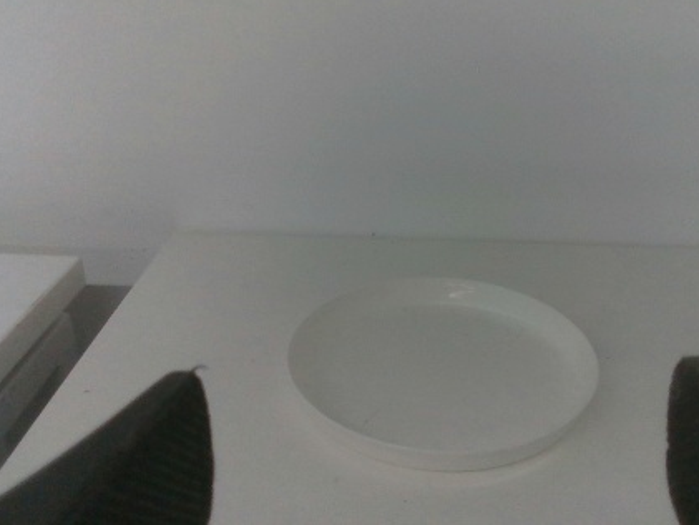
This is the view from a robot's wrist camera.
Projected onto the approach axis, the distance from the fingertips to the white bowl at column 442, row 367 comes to 317 mm.
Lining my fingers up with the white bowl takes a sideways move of 14 mm right.
